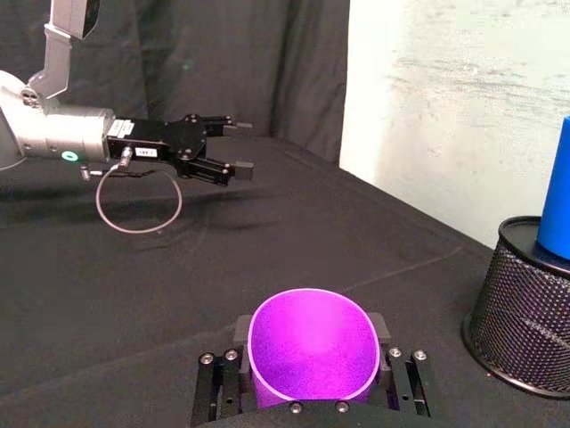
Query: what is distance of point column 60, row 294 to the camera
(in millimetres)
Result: 309 millimeters, roughly.
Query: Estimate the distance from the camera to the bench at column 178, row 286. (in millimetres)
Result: Around 329 millimeters.
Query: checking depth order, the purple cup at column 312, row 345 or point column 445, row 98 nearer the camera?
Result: Should be the purple cup at column 312, row 345.
